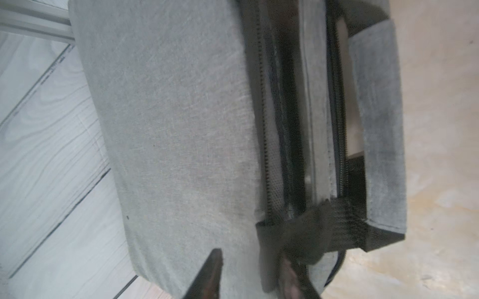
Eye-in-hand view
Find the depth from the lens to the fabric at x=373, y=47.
The fabric at x=373, y=47 sits about 8.4 cm away.
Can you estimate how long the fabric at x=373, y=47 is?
10.6 cm, roughly.
